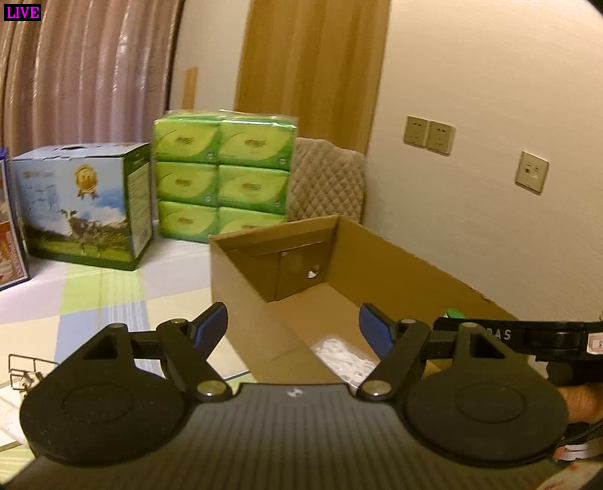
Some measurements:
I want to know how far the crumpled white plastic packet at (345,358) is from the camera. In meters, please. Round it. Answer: About 0.31 m
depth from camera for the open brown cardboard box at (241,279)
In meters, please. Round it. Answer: About 0.25 m
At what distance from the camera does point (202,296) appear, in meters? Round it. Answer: About 0.41 m
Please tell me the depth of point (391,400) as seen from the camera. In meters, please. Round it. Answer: About 0.06 m
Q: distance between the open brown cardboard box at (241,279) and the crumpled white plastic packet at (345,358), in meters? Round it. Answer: About 0.16 m
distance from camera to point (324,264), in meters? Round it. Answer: About 0.46 m
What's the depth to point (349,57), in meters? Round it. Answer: About 0.71 m
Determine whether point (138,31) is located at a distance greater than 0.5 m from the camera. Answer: Yes
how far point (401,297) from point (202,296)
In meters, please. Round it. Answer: About 0.29 m
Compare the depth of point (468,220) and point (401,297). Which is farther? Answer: Point (468,220)
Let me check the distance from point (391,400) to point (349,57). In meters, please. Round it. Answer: About 0.89 m
